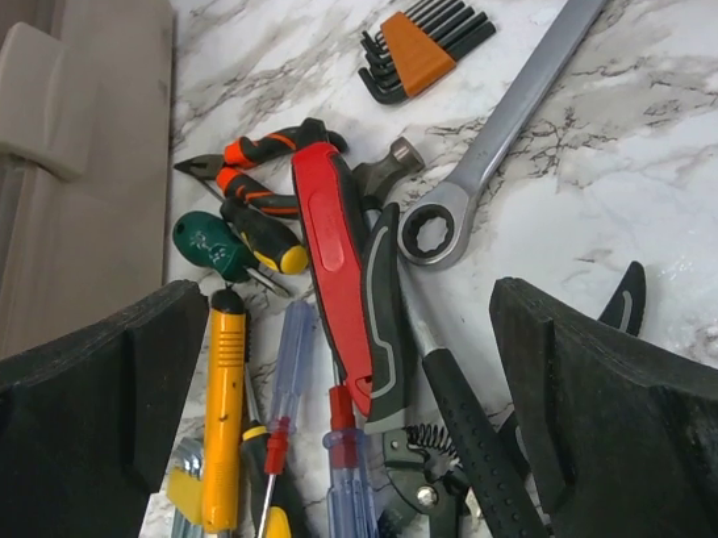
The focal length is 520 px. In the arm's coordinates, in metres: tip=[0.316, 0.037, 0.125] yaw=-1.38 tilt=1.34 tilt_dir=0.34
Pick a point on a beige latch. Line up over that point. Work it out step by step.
Beige latch: pixel (29, 97)
Where the gripper would land: (485, 352)
Gap right in the image: about -0.209 m
Gap up in the image: about 0.146 m
Image right, in the arm's axes = (cos(yaw), sin(yaw)) = (cos(-1.38), sin(-1.38)) = (0.190, -0.982)
Image up, in the arm's axes = (-sin(yaw), cos(yaw)) = (0.982, 0.190)
Move = gap right * image right + gap up * image up = -0.209 * (0.190, -0.982) + 0.146 * (0.982, 0.190) = (0.104, 0.233) m
Goal = tip + move = (0.316, 0.037) + (0.104, 0.233) = (0.420, 0.270) m
Distance to move = sqrt(0.104^2 + 0.233^2) = 0.255 m
Already lined up (within 0.02 m)? 0.255 >= 0.02, so no
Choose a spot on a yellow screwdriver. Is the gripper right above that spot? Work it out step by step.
Yellow screwdriver: pixel (222, 413)
Where the gripper would land: (485, 352)
Gap right in the image: about -0.135 m
Gap up in the image: about -0.022 m
Image right, in the arm's axes = (cos(yaw), sin(yaw)) = (cos(-1.38), sin(-1.38)) = (0.190, -0.982)
Image up, in the arm's axes = (-sin(yaw), cos(yaw)) = (0.982, 0.190)
Move = gap right * image right + gap up * image up = -0.135 * (0.190, -0.982) + (-0.022) * (0.982, 0.190) = (-0.047, 0.128) m
Goal = tip + move = (0.316, 0.037) + (-0.047, 0.128) = (0.269, 0.165) m
Distance to move = sqrt((-0.047)^2 + 0.128^2) = 0.136 m
Lined up (within 0.02 m)? 0.136 >= 0.02, so no
